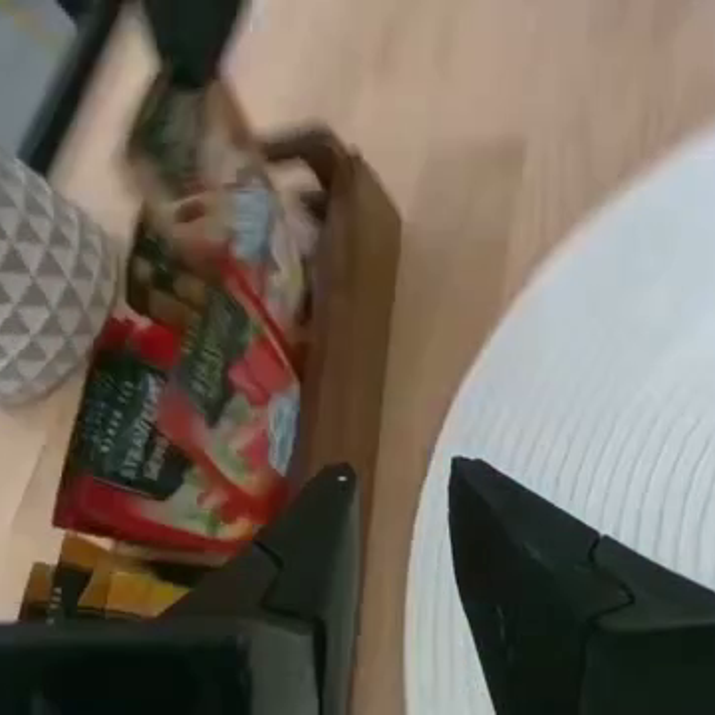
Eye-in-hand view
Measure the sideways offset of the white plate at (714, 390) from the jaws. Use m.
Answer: 0.106m to the right.
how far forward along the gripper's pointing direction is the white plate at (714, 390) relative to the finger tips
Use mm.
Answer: Close to 87mm.
